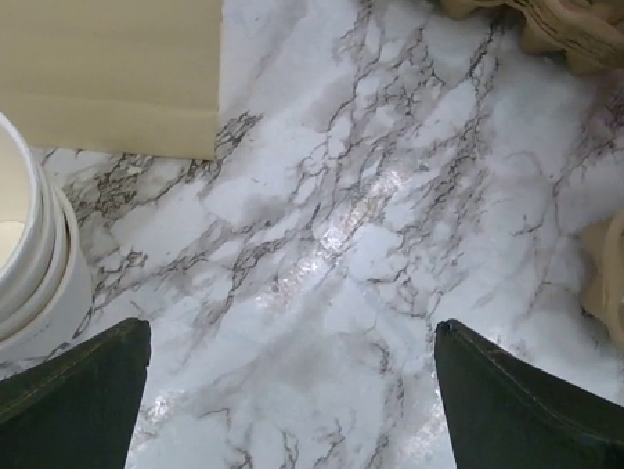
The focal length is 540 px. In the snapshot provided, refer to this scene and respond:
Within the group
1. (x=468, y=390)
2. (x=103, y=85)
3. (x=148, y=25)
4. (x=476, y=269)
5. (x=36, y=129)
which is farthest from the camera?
(x=476, y=269)

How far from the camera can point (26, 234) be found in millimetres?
164

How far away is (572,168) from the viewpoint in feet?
1.333

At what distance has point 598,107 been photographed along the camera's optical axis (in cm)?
43.0

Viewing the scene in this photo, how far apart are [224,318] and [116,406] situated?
0.658ft

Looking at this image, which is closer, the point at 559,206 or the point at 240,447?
the point at 240,447

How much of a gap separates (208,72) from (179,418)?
0.616ft

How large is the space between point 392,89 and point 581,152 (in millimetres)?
154

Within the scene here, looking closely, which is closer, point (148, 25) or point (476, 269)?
point (148, 25)

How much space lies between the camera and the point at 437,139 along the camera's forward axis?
0.393m

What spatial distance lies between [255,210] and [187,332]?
0.088 m

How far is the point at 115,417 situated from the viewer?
0.123m

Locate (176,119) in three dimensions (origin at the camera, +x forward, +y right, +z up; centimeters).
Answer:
(31.1, -7.7, 6.5)

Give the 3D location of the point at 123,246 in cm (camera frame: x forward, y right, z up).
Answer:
(32.8, -11.4, -0.8)

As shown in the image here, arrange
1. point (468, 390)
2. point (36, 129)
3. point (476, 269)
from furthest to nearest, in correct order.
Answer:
point (476, 269), point (36, 129), point (468, 390)

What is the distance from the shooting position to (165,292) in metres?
0.323

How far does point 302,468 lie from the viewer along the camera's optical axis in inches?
11.96

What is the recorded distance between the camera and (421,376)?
0.334 m

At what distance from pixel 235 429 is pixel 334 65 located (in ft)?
0.848

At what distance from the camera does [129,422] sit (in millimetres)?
134

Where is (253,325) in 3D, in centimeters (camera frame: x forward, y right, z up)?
(32.6, -3.5, -5.5)

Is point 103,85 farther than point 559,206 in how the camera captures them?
No
